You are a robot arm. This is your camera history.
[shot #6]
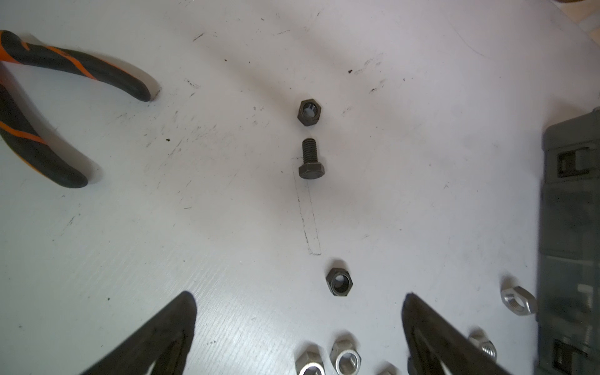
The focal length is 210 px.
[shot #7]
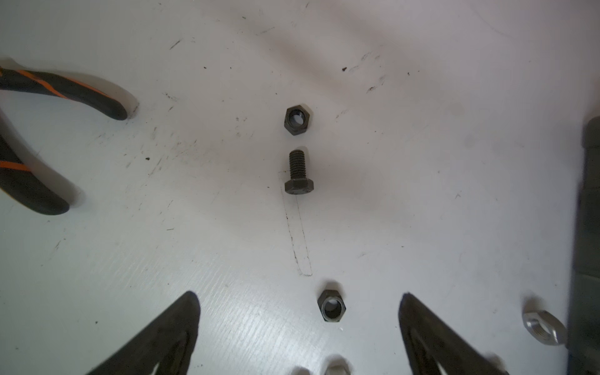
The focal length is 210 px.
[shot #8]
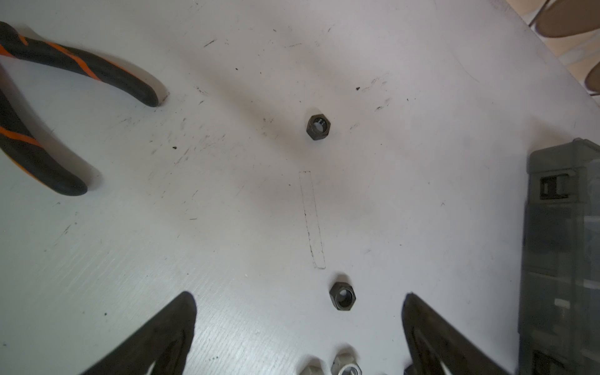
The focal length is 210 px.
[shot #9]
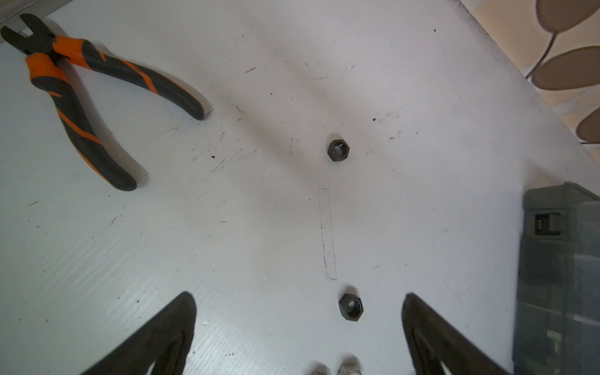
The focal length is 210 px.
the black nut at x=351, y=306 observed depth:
215 mm.
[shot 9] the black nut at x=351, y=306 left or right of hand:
Right.
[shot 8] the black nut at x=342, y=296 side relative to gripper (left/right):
Right.
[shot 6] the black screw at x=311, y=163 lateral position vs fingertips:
13 mm to the right.
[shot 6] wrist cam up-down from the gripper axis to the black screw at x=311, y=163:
22 mm up.
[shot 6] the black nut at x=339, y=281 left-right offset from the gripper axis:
39 mm to the right.
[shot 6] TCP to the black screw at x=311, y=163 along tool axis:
115 mm.
